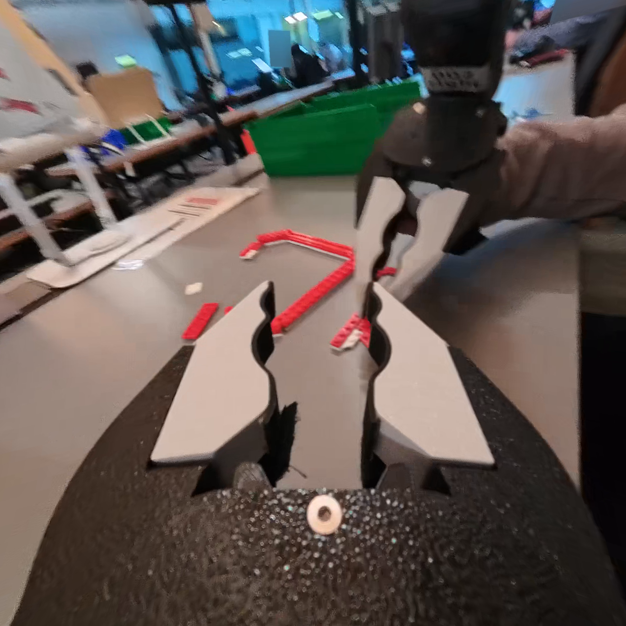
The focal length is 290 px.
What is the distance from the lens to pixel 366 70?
5.464 ft

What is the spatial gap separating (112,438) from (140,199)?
4677 mm

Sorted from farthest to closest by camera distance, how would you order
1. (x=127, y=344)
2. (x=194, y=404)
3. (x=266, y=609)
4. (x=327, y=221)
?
1. (x=327, y=221)
2. (x=127, y=344)
3. (x=194, y=404)
4. (x=266, y=609)

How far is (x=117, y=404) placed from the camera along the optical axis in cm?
23.7

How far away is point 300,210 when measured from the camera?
18.04 inches

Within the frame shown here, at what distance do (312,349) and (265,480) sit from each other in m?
0.176

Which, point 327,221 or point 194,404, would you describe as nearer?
point 194,404

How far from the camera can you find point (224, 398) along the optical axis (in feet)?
0.249

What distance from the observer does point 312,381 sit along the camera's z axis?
0.691 ft

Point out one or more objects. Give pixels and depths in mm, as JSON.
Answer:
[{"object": "sleeve", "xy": [573, 170], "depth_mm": 234}]

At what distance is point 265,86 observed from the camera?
193.64 inches

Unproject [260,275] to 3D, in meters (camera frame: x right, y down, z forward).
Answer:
(-0.060, -0.043, 0.336)

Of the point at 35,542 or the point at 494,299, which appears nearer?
the point at 35,542

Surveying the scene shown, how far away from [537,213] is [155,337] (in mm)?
379

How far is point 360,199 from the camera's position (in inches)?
8.39

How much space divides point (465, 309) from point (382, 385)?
183 mm

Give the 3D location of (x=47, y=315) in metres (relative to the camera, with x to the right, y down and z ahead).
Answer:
(-0.336, 0.003, 0.379)

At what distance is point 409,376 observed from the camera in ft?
0.267
